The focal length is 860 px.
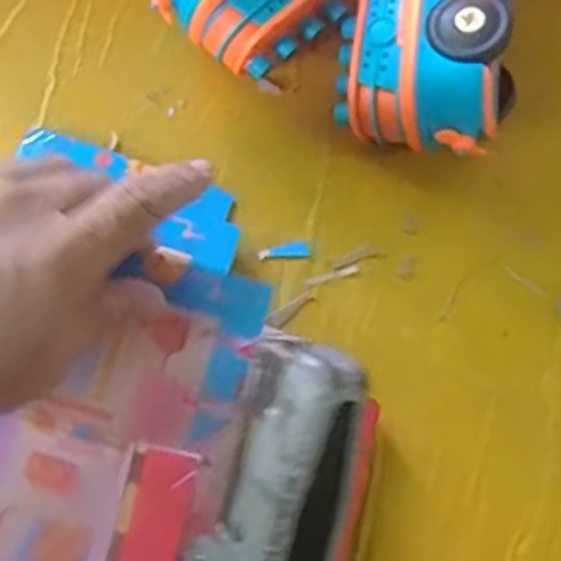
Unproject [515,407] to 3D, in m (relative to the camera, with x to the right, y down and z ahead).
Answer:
(0.113, 0.060, 0.429)

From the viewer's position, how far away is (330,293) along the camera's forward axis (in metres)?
0.436

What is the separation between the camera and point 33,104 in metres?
0.453

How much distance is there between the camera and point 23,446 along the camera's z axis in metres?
0.376

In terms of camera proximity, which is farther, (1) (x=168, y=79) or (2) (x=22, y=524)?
(1) (x=168, y=79)

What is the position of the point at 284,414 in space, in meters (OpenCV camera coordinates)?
(0.001, 0.038, 0.249)

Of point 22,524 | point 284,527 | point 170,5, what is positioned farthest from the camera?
point 170,5

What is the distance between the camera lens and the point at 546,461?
1.385 ft

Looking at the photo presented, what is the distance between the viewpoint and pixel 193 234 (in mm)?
425

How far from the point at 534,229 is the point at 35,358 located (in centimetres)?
27.1

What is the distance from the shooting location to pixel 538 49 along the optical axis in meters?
0.485

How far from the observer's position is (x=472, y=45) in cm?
39.6

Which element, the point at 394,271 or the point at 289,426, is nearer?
the point at 289,426

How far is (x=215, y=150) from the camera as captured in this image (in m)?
0.454

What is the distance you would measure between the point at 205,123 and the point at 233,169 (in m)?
0.031

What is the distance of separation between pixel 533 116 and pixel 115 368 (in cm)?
26.3

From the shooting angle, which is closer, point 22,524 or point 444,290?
point 22,524

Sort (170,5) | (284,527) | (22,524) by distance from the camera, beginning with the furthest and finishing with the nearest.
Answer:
(170,5), (22,524), (284,527)

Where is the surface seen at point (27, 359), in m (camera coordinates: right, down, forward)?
(-0.088, 0.028, 0.295)

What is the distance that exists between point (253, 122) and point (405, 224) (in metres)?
0.098

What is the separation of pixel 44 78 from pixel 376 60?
182mm

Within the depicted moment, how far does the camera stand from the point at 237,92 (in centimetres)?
46.3

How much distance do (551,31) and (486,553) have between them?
0.284 meters
